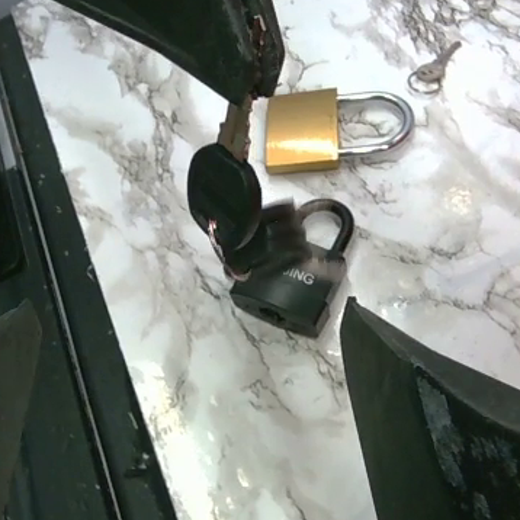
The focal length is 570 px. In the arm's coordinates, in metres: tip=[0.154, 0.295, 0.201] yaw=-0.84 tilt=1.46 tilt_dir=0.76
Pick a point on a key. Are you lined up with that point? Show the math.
Key: pixel (225, 195)
Going straight down, the gripper lands at: (298, 475)
Gap right in the image ≈ 0.015 m (as if seen from straight overhead; perspective puts the point's pixel left of the landing spot)
Gap up in the image ≈ 0.030 m
Image right, in the arm's axes = (cos(yaw), sin(yaw)) = (cos(-0.84), sin(-0.84)) = (0.667, -0.745)
Image up, in the arm's axes = (-sin(yaw), cos(yaw)) = (0.745, 0.667)
Move = gap right · image right + gap up · image up = 0.015 · (0.667, -0.745) + 0.030 · (0.745, 0.667) = (0.032, 0.009) m
Target = tip + move = (0.154, 0.295) + (0.032, 0.009) = (0.186, 0.304) m
Distance to move = √(0.032² + 0.009²) = 0.033 m
Lined up (within 0.02 m)? 0.033 ≥ 0.02, so no
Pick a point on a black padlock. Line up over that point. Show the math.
Black padlock: pixel (292, 297)
Going straight down, the gripper lands at: (298, 475)
Gap right in the image ≈ 0.010 m
Gap up in the image ≈ 0.089 m
Image right, in the arm's axes = (cos(yaw), sin(yaw)) = (cos(-0.84), sin(-0.84)) = (0.667, -0.745)
Image up, in the arm's axes = (-sin(yaw), cos(yaw)) = (0.745, 0.667)
Move = gap right · image right + gap up · image up = 0.010 · (0.667, -0.745) + 0.089 · (0.745, 0.667) = (0.073, 0.052) m
Target = tip + move = (0.154, 0.295) + (0.073, 0.052) = (0.227, 0.347) m
Distance to move = √(0.073² + 0.052²) = 0.090 m
Lined up before moving (within 0.02 m)? 0.090 ≥ 0.02, so no
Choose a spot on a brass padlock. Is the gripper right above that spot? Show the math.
Brass padlock: pixel (302, 122)
Going straight down, the gripper lands at: (298, 475)
Gap right in the image ≈ 0.029 m
Gap up in the image ≈ 0.225 m
Image right, in the arm's axes = (cos(yaw), sin(yaw)) = (cos(-0.84), sin(-0.84)) = (0.667, -0.745)
Image up, in the arm's axes = (-sin(yaw), cos(yaw)) = (0.745, 0.667)
Move = gap right · image right + gap up · image up = 0.029 · (0.667, -0.745) + 0.225 · (0.745, 0.667) = (0.187, 0.128) m
Target = tip + move = (0.154, 0.295) + (0.187, 0.128) = (0.341, 0.423) m
Distance to move = √(0.187² + 0.128²) = 0.227 m
Lined up (within 0.02 m)? 0.227 ≥ 0.02, so no
